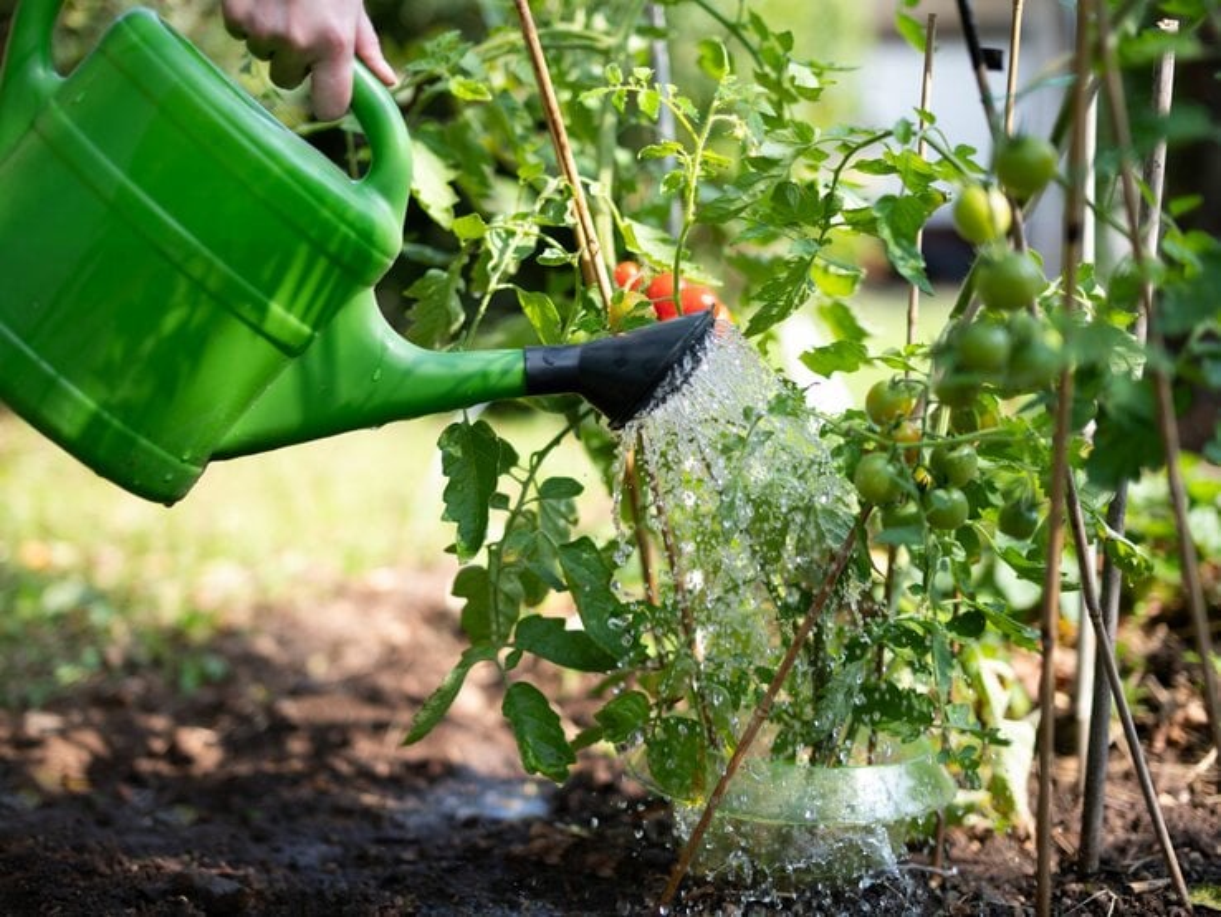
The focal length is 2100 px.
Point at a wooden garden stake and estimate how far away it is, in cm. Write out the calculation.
Position in the image: (1117, 517)
Edges: (1084, 874), (1170, 20)
Apparent size = sqrt((1170 - 1084)**2 + (874 - 20)**2) = 858 px
True size ~ 60.7 cm
Distance = focal length * true size / apparent size = 2100 * 60.7 / 858 = 148.6 cm
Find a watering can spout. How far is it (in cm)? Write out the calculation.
Position in the image: (450, 383)
Edges: (227, 432), (699, 353)
Apparent size = sqrt((699 - 227)**2 + (432 - 353)**2) = 479 px
True size ~ 30.1 cm
Distance = focal length * true size / apparent size = 2100 * 30.1 / 479 = 132.0 cm
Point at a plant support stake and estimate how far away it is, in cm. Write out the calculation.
Position in the image: (760, 714)
Edges: (660, 912), (866, 505)
Apparent size = sqrt((866 - 660)**2 + (912 - 505)**2) = 456 px
True size ~ 29.0 cm
Distance = focal length * true size / apparent size = 2100 * 29.0 / 456 = 133.6 cm
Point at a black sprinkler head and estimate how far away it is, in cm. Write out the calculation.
Position in the image: (619, 364)
Edges: (526, 389), (710, 338)
Apparent size = sqrt((710 - 526)**2 + (389 - 338)**2) = 191 px
True size ~ 11.9 cm
Distance = focal length * true size / apparent size = 2100 * 11.9 / 191 = 130.8 cm
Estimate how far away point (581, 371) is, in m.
1.317
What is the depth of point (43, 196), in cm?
127.6
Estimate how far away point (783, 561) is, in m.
1.409
